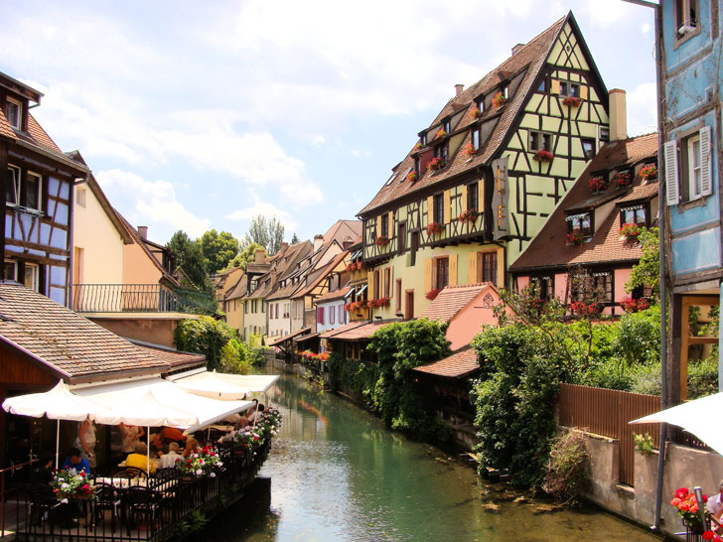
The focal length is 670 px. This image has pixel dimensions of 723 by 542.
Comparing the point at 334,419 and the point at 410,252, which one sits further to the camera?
the point at 410,252

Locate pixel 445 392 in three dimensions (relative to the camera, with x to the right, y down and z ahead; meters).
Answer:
(2.60, 3.76, 20.81)

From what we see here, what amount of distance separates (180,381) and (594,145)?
19317 mm

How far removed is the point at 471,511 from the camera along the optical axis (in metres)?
12.9

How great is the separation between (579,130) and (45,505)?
76.6 ft

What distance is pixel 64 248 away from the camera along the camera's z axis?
1786 centimetres

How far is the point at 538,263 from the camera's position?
76.8 ft

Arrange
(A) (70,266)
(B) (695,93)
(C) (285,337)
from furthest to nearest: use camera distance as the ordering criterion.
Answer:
(C) (285,337) → (A) (70,266) → (B) (695,93)

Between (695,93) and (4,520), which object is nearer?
(4,520)

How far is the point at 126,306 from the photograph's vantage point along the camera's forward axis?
21.8 meters

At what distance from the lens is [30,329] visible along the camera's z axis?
1177 cm

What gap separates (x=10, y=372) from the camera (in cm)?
1073

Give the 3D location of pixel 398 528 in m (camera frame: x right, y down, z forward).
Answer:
(0.67, 4.62, 12.07)

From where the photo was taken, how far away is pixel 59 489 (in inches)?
354

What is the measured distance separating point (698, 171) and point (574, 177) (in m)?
15.2

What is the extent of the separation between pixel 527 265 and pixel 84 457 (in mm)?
17128

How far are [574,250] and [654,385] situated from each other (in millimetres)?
10260

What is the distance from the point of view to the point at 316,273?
173ft

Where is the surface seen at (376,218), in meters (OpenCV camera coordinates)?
(0.82, -2.77, 35.78)

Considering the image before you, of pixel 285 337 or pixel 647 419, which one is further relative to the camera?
pixel 285 337

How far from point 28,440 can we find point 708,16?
43.2ft

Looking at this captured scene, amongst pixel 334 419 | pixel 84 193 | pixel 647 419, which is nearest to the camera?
pixel 647 419

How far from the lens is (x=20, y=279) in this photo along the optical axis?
1611cm
